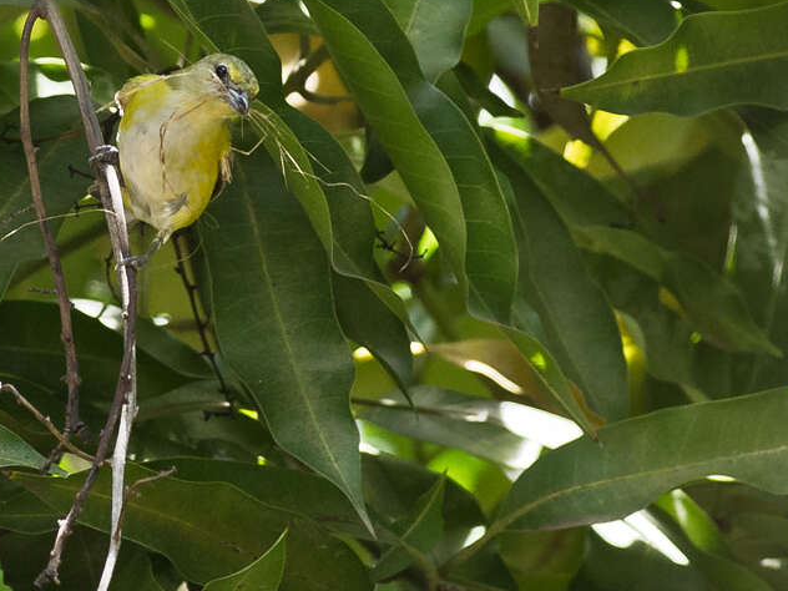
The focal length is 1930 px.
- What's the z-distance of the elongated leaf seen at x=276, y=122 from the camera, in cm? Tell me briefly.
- I'd say 68.7 cm.
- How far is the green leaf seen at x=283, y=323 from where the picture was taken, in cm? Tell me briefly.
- Maybe 73.9 cm.
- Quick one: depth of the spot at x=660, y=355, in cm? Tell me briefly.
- I'd estimate 95.7 cm.
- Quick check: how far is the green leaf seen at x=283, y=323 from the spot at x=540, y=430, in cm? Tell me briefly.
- About 24.0 cm apart.
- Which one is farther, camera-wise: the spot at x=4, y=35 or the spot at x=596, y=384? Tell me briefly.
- It's the spot at x=4, y=35.
